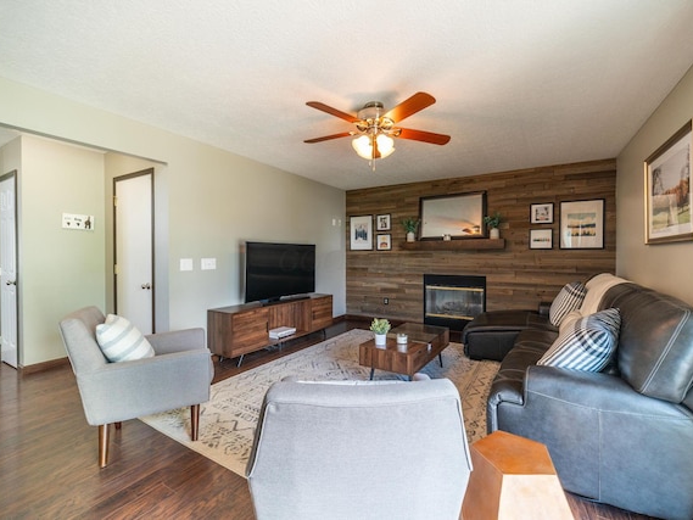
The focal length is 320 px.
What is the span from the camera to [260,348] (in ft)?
12.6

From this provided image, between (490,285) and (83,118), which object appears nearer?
(83,118)

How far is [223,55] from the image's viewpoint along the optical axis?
6.64 ft

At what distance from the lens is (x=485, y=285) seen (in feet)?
16.3

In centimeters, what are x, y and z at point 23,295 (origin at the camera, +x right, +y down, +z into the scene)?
(-335, 37, 346)

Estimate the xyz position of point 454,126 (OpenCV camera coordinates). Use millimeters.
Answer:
(1053, -1294, 3061)

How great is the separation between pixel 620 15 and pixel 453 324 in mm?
4345

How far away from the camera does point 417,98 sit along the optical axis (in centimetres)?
203

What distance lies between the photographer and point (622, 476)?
1.45 metres

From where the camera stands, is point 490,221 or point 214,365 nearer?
point 214,365

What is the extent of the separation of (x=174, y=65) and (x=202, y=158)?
1618mm

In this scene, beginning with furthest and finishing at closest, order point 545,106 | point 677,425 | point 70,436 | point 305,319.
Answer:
1. point 305,319
2. point 545,106
3. point 70,436
4. point 677,425

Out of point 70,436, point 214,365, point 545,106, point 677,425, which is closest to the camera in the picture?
point 677,425

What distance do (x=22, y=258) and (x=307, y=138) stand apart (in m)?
3.22

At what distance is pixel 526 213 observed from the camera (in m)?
4.64

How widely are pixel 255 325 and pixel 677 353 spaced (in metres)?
3.48

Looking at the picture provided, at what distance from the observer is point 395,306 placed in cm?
579

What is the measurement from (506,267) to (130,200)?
515 cm

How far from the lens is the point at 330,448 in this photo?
847mm

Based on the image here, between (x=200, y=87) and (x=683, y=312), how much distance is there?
10.5 ft

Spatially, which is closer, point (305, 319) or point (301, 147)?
point (301, 147)

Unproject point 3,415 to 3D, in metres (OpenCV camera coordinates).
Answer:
(-2.58, 1.17, 2.50)

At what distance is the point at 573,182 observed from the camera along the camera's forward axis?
4342 mm
